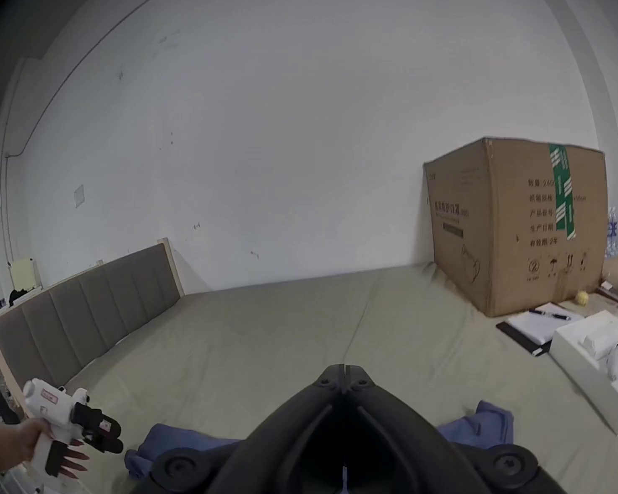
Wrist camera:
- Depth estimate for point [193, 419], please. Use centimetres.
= 38.6
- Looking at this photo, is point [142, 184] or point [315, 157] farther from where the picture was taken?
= point [142, 184]
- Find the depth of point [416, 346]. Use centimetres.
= 49.8
